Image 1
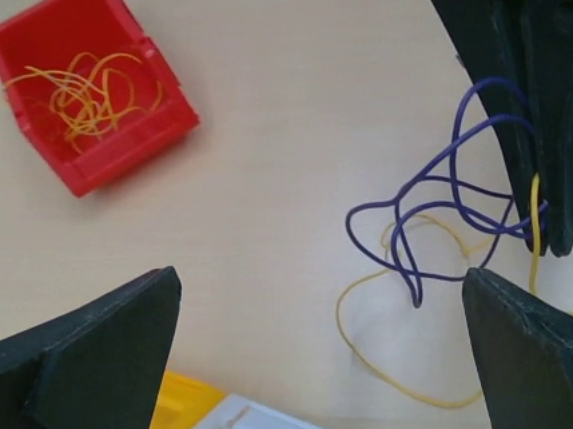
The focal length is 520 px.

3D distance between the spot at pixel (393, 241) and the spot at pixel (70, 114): 31.2 centimeters
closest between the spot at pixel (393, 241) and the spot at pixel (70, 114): the spot at pixel (393, 241)
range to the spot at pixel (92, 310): 11.4 centimeters
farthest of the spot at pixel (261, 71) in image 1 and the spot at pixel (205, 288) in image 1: the spot at pixel (261, 71) in image 1
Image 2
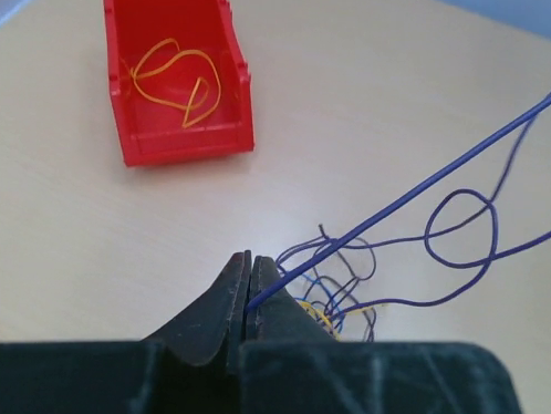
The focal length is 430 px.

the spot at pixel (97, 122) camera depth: 44.2 centimeters
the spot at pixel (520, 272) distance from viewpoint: 40.6 centimeters
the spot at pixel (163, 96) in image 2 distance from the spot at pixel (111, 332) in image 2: 24.9 centimeters
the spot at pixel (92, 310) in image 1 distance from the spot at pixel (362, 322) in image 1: 27.0 centimeters
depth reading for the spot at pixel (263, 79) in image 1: 49.3 centimeters
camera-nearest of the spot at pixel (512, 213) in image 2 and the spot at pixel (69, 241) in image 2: the spot at pixel (69, 241) in image 2
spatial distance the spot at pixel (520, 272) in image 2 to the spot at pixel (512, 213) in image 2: 6.5 centimeters
